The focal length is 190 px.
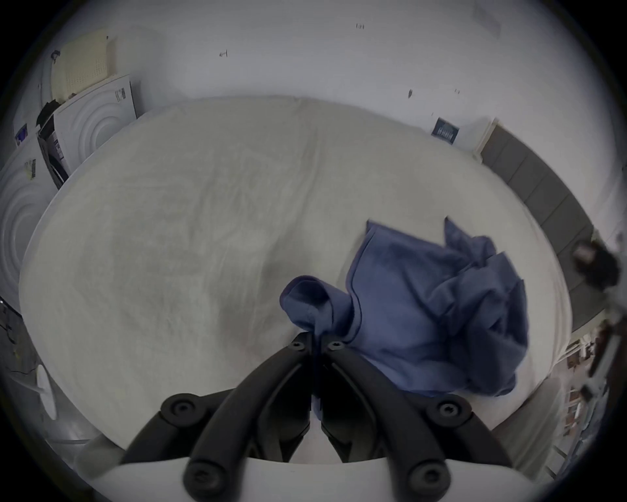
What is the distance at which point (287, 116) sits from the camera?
0.448 meters

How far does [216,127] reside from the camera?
0.360 meters

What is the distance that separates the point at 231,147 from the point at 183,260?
248 millimetres

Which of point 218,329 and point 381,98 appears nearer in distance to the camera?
point 218,329

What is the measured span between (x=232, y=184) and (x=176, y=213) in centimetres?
8.9

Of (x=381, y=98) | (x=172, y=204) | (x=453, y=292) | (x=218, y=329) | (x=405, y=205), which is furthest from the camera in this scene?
(x=381, y=98)

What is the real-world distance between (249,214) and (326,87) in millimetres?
921

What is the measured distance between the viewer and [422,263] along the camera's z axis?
0.220 metres

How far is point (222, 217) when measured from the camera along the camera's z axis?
0.209 meters

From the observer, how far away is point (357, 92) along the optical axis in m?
0.703

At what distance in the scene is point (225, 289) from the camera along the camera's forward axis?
164 millimetres

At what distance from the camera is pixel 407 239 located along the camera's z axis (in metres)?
0.226

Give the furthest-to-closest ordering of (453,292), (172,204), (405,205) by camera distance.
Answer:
1. (405,205)
2. (172,204)
3. (453,292)

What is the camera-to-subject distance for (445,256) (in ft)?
0.737

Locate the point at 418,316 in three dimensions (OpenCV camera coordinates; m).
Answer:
(0.123, 0.076, 0.188)

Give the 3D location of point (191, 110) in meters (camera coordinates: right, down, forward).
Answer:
(-0.468, -0.539, 0.473)

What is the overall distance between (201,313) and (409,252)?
0.245m

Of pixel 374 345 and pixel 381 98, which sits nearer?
pixel 374 345

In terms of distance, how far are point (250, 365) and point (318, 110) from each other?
0.735m

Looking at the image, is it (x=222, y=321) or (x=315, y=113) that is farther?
(x=315, y=113)

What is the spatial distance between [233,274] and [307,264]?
77 millimetres

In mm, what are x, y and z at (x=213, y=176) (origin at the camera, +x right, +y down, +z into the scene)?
(-155, -117, 247)

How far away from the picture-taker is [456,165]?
0.503 m
